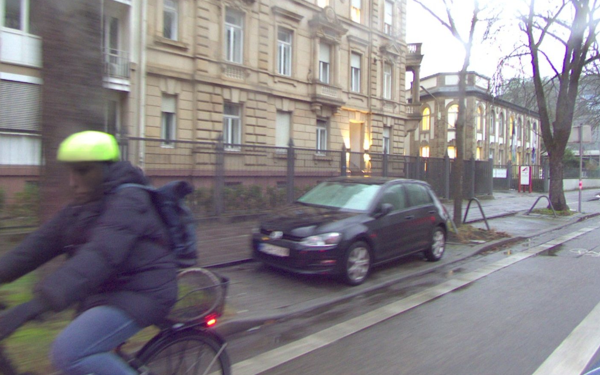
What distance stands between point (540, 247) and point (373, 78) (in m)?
17.6

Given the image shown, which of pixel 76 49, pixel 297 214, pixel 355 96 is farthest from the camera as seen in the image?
pixel 355 96

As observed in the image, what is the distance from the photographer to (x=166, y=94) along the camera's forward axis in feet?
51.7

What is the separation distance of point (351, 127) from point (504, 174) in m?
14.8

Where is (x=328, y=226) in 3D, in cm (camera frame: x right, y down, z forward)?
(36, 49, 577)

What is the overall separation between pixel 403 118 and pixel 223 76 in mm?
14650

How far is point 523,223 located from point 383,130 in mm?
13683

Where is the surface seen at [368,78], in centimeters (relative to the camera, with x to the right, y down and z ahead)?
(399, -623, 2548)

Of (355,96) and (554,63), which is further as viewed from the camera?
(355,96)

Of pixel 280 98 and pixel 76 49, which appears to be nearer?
pixel 76 49

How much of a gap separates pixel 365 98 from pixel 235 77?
32.6 feet

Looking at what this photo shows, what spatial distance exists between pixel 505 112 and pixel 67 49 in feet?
150

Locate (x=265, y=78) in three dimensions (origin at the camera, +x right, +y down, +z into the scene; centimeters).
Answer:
(-158, -476, 1900)

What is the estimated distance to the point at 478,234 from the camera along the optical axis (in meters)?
10.1

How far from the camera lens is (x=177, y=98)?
631 inches

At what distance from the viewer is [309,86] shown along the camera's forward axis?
21522mm

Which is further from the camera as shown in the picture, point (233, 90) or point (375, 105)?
point (375, 105)

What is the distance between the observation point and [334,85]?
22.4 m

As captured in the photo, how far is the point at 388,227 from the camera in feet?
21.4

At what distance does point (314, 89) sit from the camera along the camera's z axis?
21.6 metres

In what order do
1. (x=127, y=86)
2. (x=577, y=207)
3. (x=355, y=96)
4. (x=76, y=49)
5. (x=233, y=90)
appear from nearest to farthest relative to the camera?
(x=76, y=49) → (x=127, y=86) → (x=233, y=90) → (x=577, y=207) → (x=355, y=96)

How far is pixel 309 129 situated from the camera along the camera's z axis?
71.0 ft

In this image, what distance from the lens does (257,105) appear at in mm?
18752
